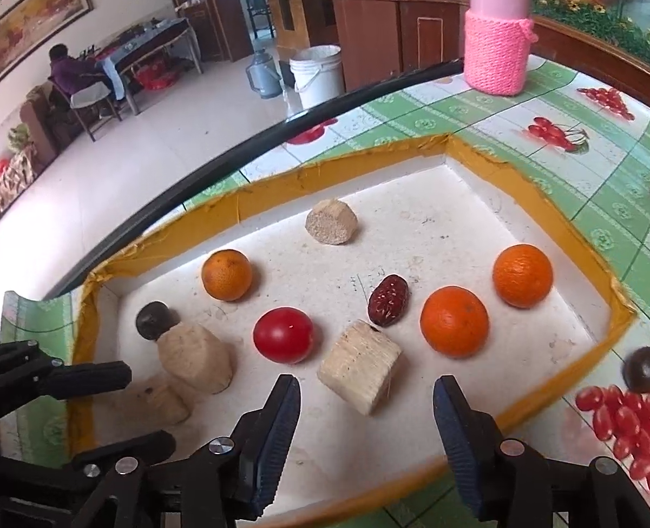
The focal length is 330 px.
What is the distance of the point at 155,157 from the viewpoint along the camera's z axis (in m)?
2.02

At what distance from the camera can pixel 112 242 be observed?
26.6 centimetres

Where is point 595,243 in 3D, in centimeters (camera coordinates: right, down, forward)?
(19.1, -2.0, 18.1)

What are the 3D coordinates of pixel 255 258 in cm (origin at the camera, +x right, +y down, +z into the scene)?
(-4.8, -0.4, 22.4)

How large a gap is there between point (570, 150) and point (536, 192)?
0.509ft

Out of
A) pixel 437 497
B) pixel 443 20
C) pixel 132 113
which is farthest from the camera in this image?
pixel 132 113

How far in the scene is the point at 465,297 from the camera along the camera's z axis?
0.487 feet

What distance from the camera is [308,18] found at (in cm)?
159.8

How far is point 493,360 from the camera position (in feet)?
0.50

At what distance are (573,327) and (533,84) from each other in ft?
1.20

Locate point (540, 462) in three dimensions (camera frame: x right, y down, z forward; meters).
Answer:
(0.051, 0.047, 0.056)

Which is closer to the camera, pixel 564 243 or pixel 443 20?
pixel 564 243

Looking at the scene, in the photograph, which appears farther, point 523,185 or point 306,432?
point 523,185

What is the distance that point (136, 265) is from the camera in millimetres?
216

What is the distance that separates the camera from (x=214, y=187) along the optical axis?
28.9 centimetres

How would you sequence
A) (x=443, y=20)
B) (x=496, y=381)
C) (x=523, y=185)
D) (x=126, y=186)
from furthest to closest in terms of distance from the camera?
1. (x=126, y=186)
2. (x=443, y=20)
3. (x=523, y=185)
4. (x=496, y=381)

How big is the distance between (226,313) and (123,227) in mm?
166

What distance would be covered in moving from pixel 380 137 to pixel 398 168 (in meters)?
0.07

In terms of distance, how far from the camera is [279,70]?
211.2cm

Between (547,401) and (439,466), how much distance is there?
0.05m

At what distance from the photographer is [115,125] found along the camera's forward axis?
2791 millimetres

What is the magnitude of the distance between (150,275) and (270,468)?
19.7 centimetres
